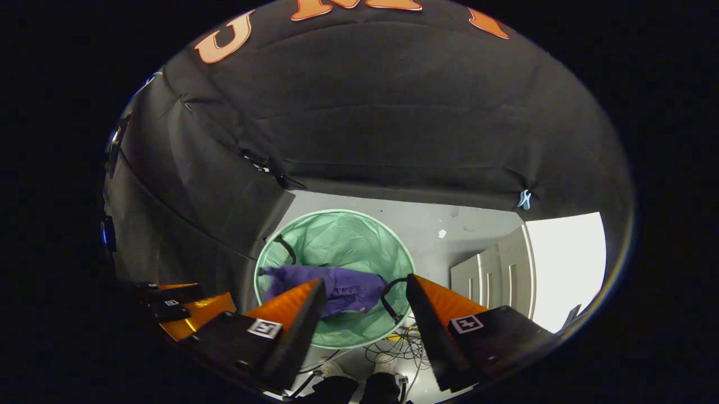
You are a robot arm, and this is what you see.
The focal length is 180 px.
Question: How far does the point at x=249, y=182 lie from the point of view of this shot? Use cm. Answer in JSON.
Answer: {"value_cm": 89.0}

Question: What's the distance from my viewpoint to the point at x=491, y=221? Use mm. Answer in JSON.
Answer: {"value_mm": 845}

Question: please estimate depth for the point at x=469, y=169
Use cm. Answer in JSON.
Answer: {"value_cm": 67.9}

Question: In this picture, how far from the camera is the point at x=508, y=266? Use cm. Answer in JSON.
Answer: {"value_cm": 29.8}

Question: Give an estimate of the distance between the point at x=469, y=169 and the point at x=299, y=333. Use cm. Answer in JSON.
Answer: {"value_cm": 84.0}

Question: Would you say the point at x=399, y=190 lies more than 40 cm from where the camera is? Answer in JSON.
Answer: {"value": true}

